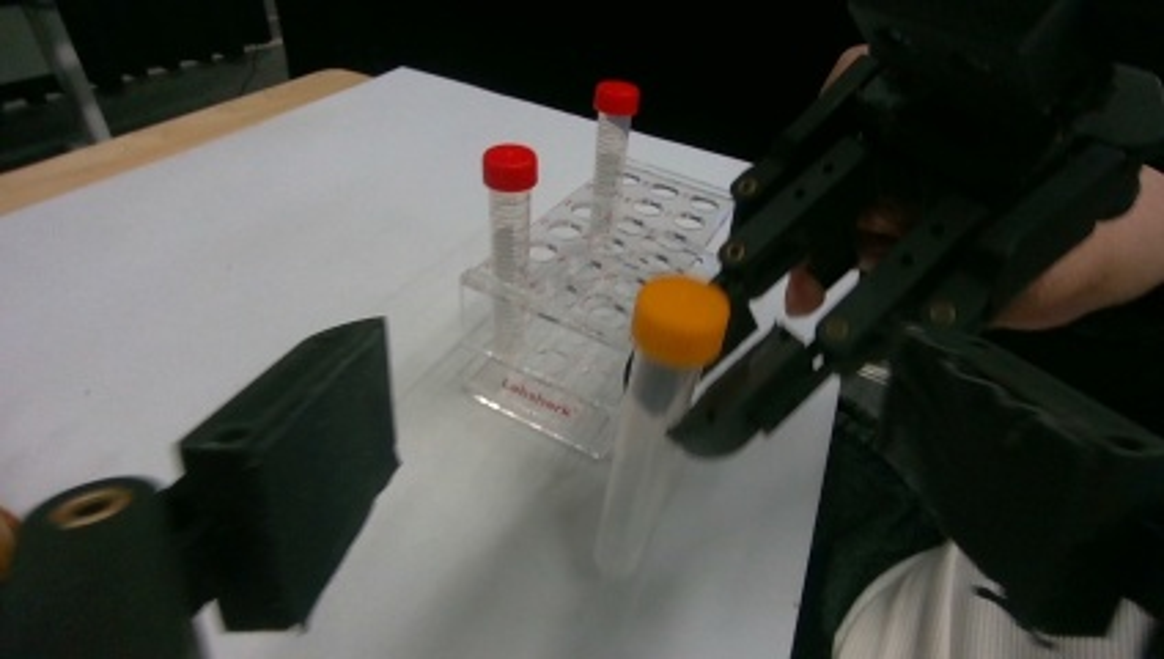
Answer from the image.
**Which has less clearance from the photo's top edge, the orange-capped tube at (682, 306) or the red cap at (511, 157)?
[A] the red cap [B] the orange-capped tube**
A

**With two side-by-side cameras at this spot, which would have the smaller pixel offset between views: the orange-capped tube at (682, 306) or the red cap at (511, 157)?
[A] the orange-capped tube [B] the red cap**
B

